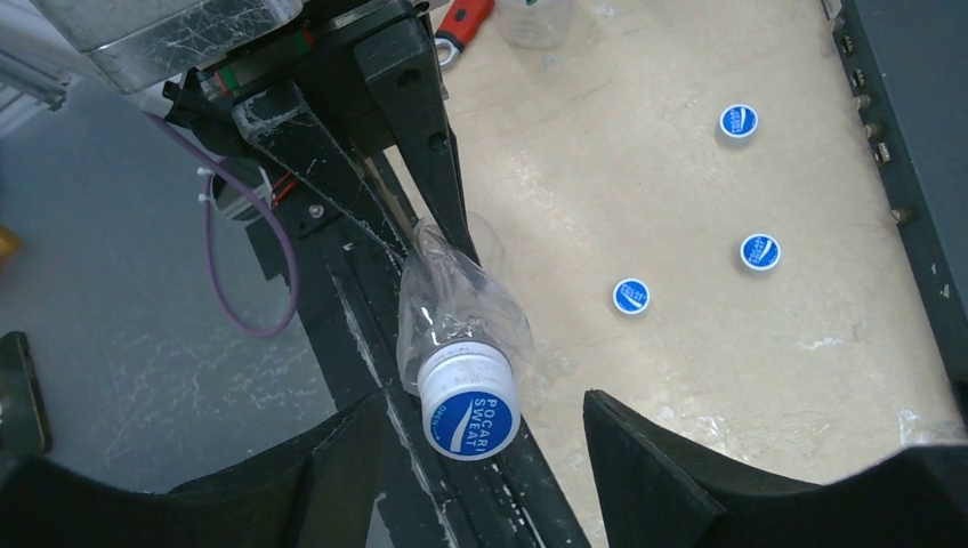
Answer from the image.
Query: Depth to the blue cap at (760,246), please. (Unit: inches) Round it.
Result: approx. 15 in
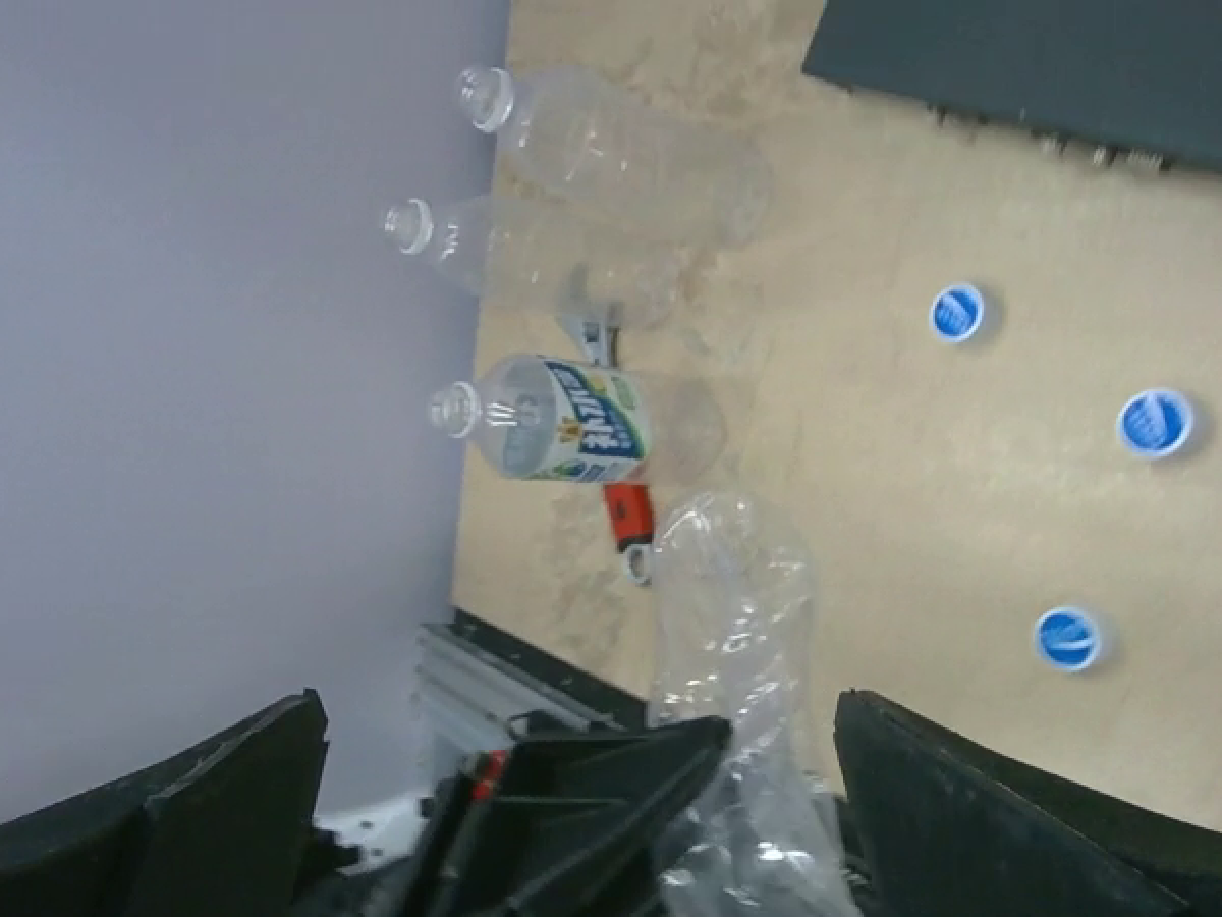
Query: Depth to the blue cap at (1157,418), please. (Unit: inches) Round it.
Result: approx. 15 in
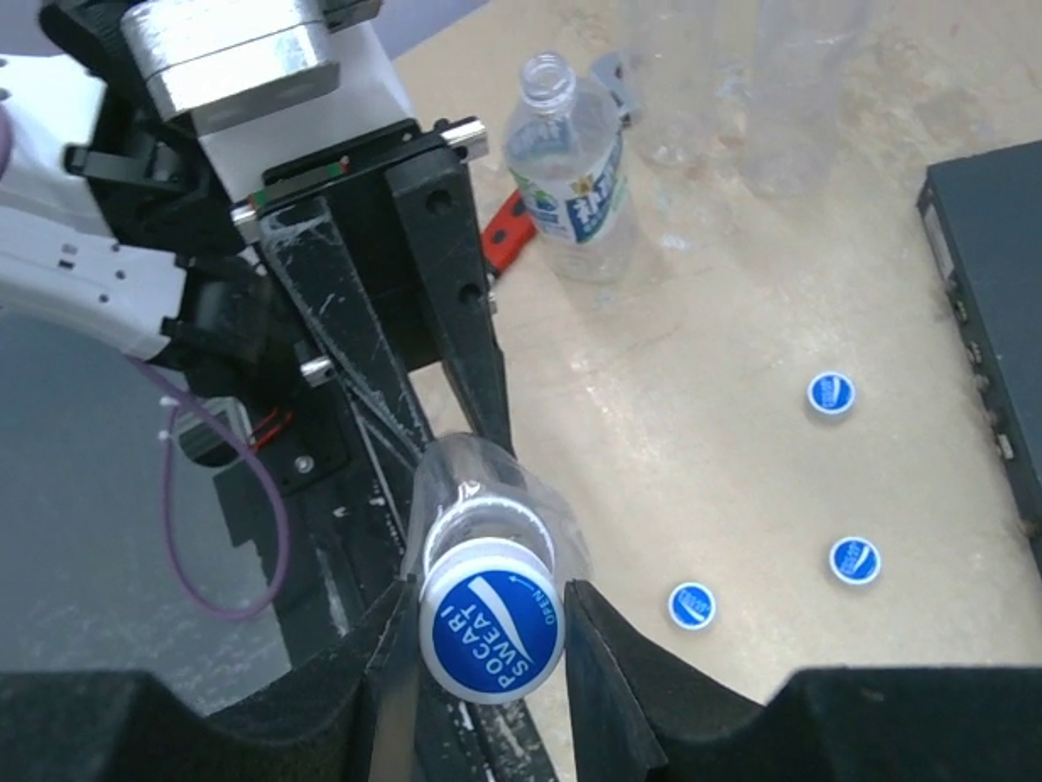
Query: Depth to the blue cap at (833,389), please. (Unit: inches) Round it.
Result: approx. 19 in
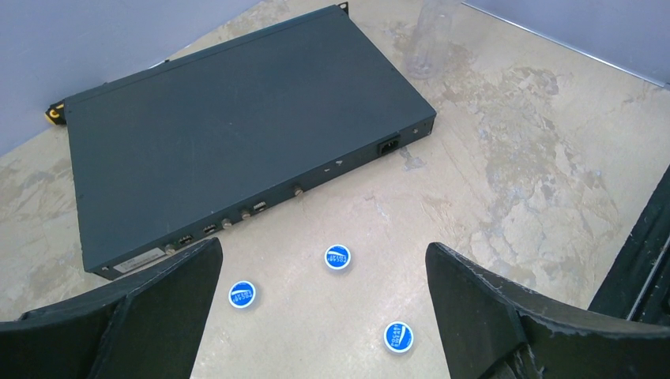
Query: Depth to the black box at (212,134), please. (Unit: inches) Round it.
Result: approx. 17 in
